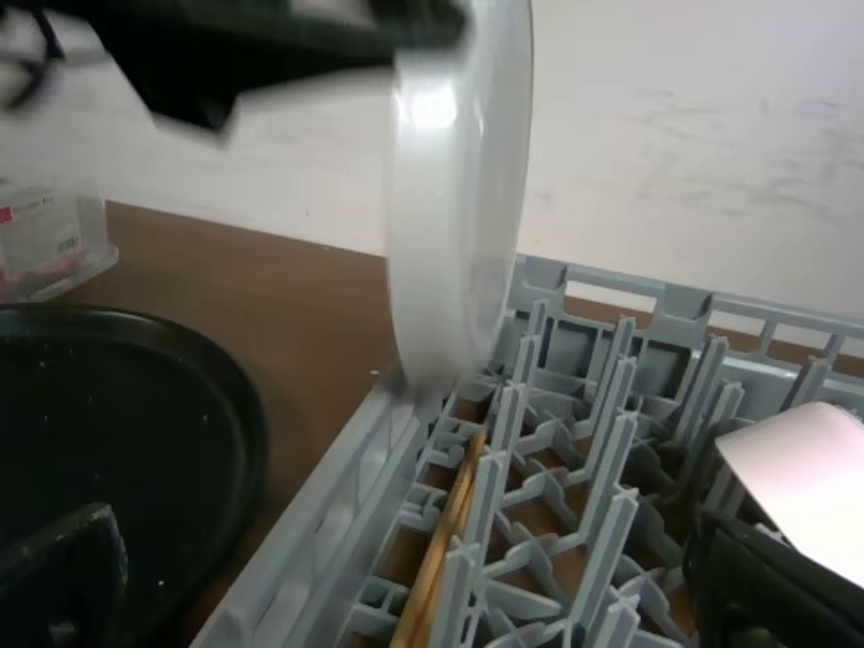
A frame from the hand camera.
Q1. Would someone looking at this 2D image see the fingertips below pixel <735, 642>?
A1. no

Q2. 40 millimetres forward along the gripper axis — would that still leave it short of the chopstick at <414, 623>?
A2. yes

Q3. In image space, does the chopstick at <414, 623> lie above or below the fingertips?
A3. below

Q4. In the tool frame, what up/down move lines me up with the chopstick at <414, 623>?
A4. down by 147 millimetres

